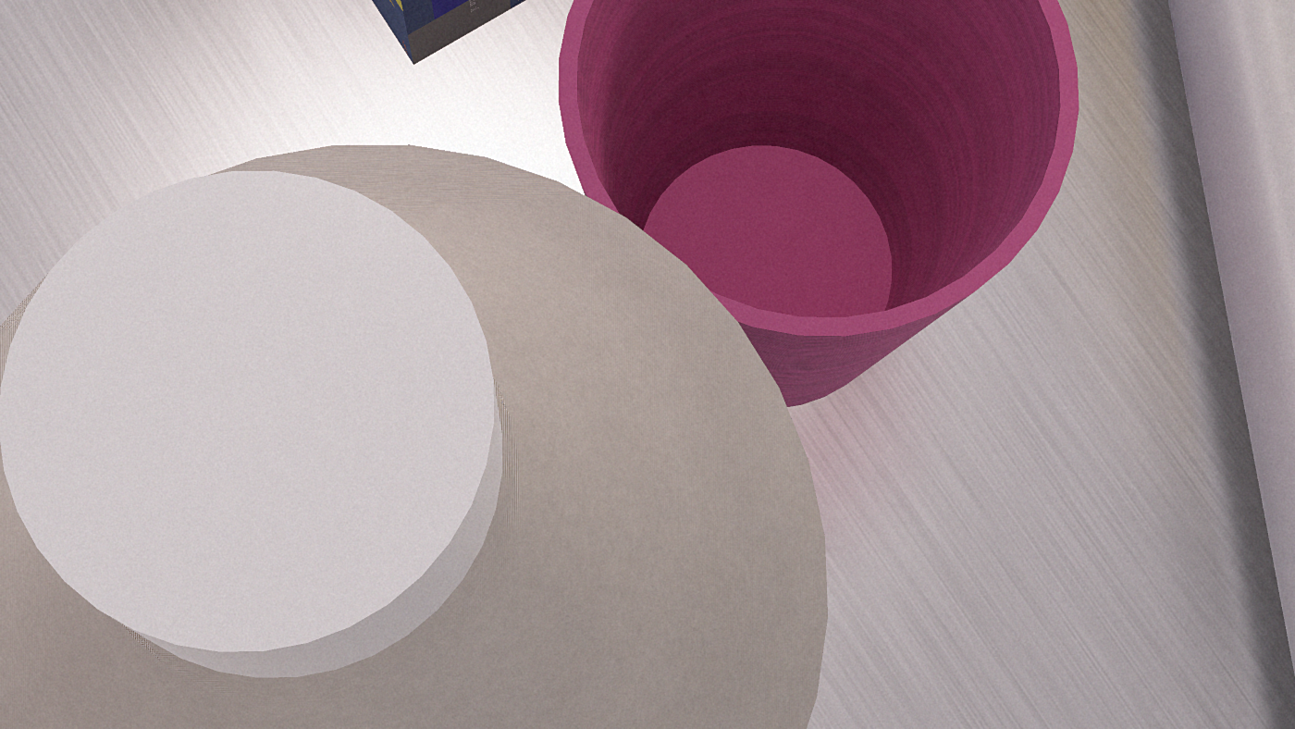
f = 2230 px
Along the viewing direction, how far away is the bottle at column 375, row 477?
roughly 135 millimetres

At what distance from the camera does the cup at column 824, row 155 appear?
roughly 462 millimetres

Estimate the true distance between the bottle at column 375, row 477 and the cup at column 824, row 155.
roughly 335 millimetres

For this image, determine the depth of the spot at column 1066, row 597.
roughly 449 millimetres

